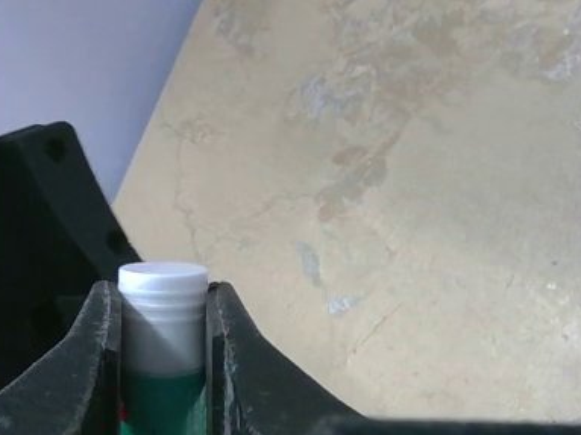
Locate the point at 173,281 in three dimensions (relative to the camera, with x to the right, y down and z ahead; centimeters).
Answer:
(-2.5, 1.3, 13.5)

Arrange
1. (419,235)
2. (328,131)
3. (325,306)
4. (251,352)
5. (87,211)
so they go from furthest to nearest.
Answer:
1. (328,131)
2. (325,306)
3. (419,235)
4. (87,211)
5. (251,352)

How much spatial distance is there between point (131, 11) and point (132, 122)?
0.113 m

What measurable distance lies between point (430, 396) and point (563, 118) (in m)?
0.151

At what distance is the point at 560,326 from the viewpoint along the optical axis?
31.6cm

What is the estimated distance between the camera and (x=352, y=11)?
1.544 feet

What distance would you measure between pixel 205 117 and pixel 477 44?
25.7cm

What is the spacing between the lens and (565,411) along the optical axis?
1.002 feet

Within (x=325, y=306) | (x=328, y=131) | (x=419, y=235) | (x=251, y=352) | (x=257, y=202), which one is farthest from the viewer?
(x=257, y=202)

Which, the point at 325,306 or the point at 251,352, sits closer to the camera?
the point at 251,352

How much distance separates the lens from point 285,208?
469 millimetres

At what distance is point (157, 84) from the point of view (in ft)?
2.233

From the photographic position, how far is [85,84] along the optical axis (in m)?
0.637

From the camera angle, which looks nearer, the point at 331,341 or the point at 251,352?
the point at 251,352

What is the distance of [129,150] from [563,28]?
0.456 metres

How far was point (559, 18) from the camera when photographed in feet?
1.176

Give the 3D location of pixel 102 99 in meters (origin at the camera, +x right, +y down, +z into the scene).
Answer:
(-0.192, -0.121, 0.652)

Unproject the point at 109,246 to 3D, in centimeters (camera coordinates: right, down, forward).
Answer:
(-5.0, 0.8, 17.8)

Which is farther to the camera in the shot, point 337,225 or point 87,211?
point 337,225

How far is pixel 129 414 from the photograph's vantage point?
0.130 metres

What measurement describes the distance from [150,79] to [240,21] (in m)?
0.144

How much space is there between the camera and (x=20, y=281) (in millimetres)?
176

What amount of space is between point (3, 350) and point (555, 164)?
0.887 ft
